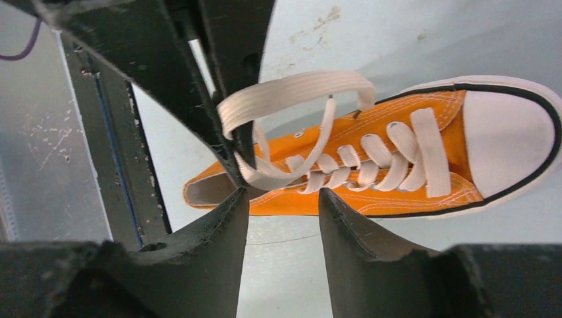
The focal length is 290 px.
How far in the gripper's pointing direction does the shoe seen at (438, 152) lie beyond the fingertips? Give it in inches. 0.8
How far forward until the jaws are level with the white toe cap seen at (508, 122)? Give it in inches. 1.1
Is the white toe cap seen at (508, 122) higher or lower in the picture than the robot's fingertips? higher
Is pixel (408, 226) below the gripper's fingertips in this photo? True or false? true
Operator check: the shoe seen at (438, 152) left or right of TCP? right
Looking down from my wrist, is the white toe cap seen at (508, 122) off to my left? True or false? false
